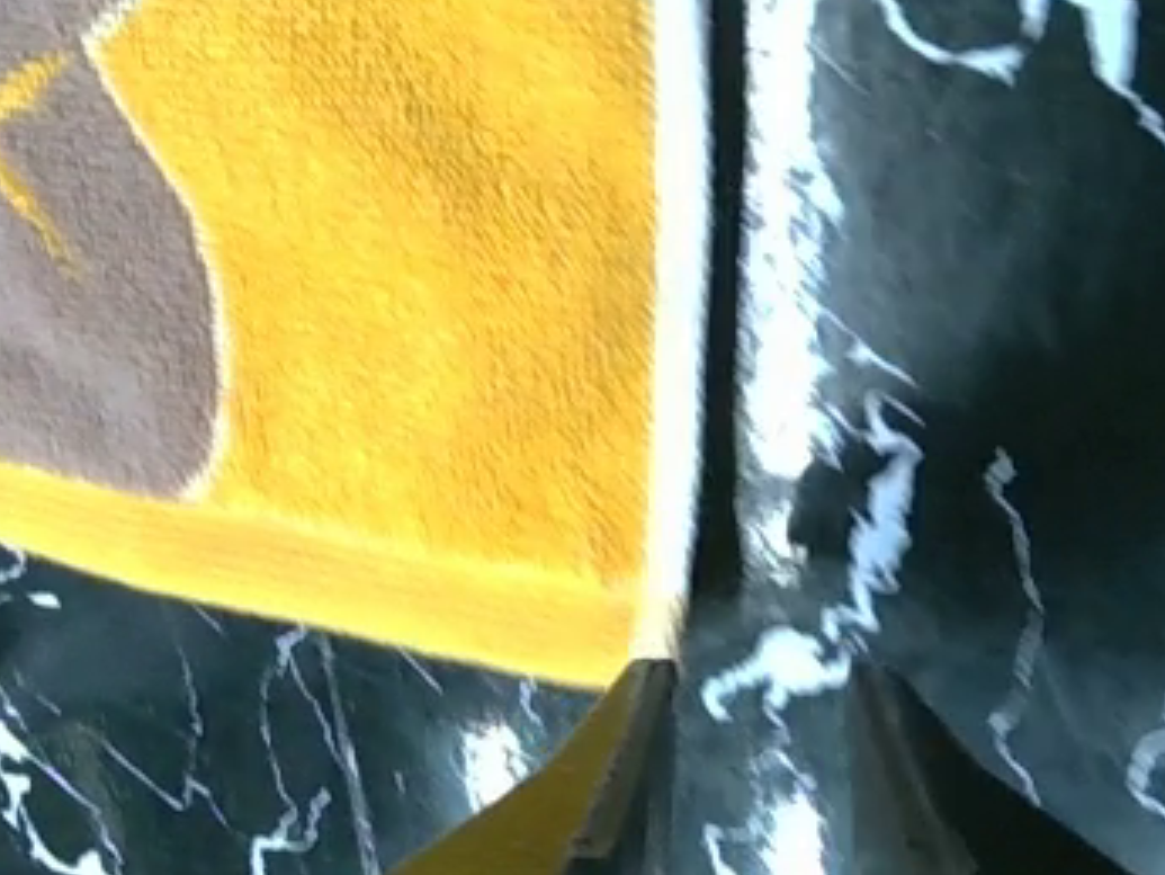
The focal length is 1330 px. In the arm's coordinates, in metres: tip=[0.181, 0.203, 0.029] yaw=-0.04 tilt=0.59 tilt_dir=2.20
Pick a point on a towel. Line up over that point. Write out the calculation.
Towel: at (197, 79)
Spot straight below the gripper: (827, 613)
Error right in the image ~ -0.077 m
Error up in the image ~ 0.063 m
Image right, in the arm's axes = (cos(yaw), sin(yaw)) = (cos(-0.04), sin(-0.04)) = (0.999, -0.040)
Image up, in the arm's axes = (-sin(yaw), cos(yaw)) = (0.040, 0.999)
Move = error right * image right + error up * image up = -0.077 * (0.999, -0.040) + 0.063 * (0.040, 0.999) = (-0.074, 0.066) m
Target = tip + move = (0.181, 0.203) + (-0.074, 0.066) = (0.107, 0.269) m
Distance to move = sqrt((-0.074)**2 + 0.066**2) = 0.099 m
Lined up already (within 0.02 m)? 0.099 >= 0.02, so no
